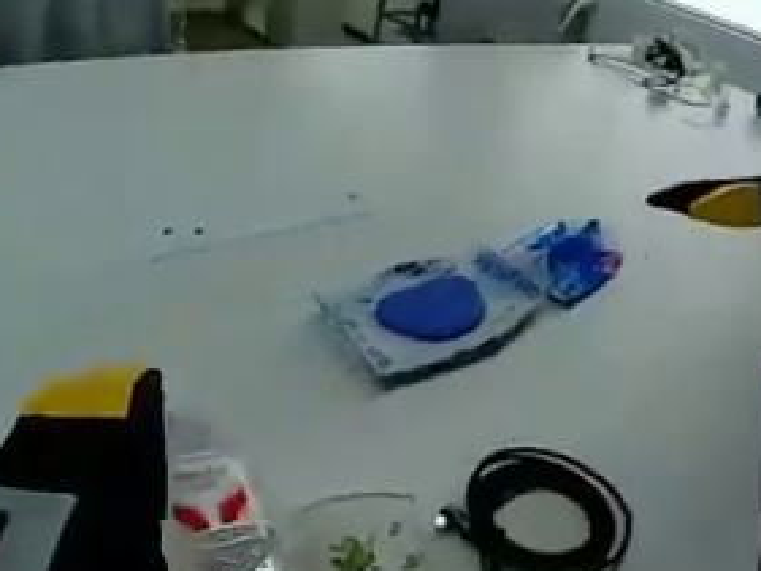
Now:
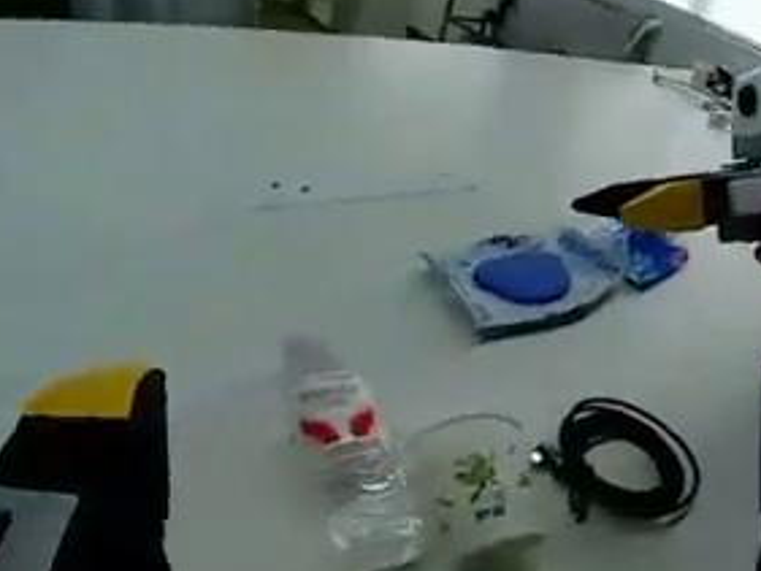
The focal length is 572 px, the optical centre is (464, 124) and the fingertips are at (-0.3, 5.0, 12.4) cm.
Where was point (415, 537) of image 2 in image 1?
out of view
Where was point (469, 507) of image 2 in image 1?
out of view
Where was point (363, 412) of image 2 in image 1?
[234, 495]
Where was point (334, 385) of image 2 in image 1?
[201, 467]
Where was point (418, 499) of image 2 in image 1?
out of view
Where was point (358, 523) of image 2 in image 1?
out of view
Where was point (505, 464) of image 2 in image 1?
[386, 547]
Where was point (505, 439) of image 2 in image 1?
[388, 517]
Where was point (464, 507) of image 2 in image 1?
out of view
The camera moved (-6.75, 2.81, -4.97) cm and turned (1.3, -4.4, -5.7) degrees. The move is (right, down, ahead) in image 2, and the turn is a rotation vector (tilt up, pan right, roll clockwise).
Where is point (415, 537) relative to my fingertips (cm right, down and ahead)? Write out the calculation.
Match in image 1: out of view, so can't triangulate
Estimated depth ≈ 26.8 cm
Right of the camera ≈ -2.9 cm
Down from the camera ≈ 24.0 cm
Offset = (right, down, depth) - fingertips = (-2.9, 24.0, 26.8) - (-0.3, 5.0, 12.4) = (-2.6, 19.0, 14.4) cm
Between the fingers? no
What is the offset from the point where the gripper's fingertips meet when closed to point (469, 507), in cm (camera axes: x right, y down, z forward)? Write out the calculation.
Match in image 1: out of view, so can't triangulate
Estimated depth ≈ 26.0 cm
Right of the camera ≈ 0.3 cm
Down from the camera ≈ 20.8 cm
Offset = (right, down, depth) - fingertips = (0.3, 20.8, 26.0) - (-0.3, 5.0, 12.4) = (0.6, 15.8, 13.6) cm
Between the fingers? no
